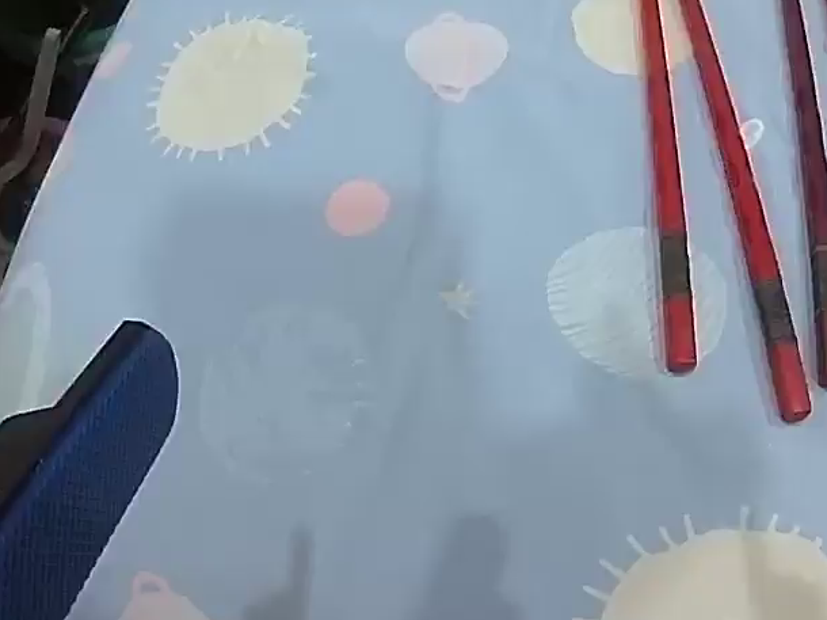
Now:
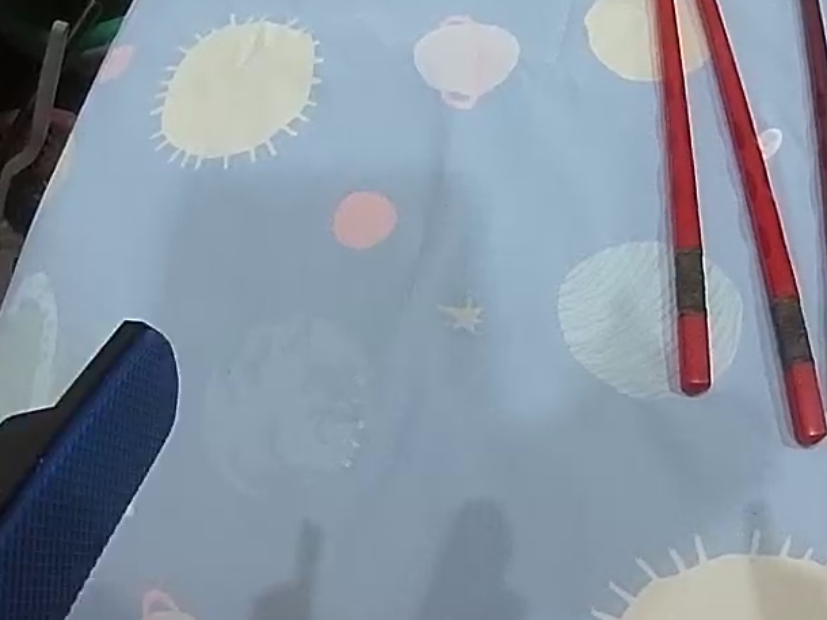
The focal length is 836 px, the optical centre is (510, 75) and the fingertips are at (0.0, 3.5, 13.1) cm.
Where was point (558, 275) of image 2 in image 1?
[548, 260]
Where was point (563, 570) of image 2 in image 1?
[556, 551]
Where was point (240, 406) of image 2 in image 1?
[239, 389]
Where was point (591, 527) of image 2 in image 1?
[584, 508]
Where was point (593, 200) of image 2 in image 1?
[583, 188]
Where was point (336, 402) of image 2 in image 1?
[335, 384]
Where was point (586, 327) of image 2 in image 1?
[575, 310]
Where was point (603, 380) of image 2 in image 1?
[593, 361]
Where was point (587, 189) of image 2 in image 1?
[578, 177]
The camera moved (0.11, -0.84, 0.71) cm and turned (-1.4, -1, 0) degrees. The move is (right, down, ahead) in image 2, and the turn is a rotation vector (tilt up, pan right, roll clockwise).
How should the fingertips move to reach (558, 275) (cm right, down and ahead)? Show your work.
Match in image 1: (548, 260)
Lens distortion: small
Corrected for the turn = (548, 260) rotated by (1.4, 1, 0) degrees = (562, 239)
Disparity in y = 239 - 275 = -36 px
Pixels from centre = 239 - 75 = 164 px
Depth = (focal length × move down - pixels from centre × move ahead) / disparity = (836 × (-0.84) - 164 × 0.71) / (-36) = (-702.24 - 116.44) / (-36) = -818.68 / (-36) = 22.7 cm
Right of the camera ≈ 1.3 cm
Down from the camera ≈ 5.6 cm
Offset = (right, down, depth) - fingertips = (1.3, 5.6, 22.7) - (0.0, 3.5, 13.1) = (1.3, 2.1, 9.6) cm
If I closed now, would that point be between the fingertips? no
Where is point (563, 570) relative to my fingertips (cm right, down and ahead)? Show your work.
Match in image 1: (556, 551)
Lens distortion: too large to triangulate
Estimated depth ≈ 17.2 cm
Right of the camera ≈ 1.3 cm
Down from the camera ≈ 11.7 cm
Offset = (right, down, depth) - fingertips = (1.3, 11.7, 17.2) - (0.0, 3.5, 13.1) = (1.3, 8.2, 4.1) cm
If I closed now, would that point be between the fingertips? no
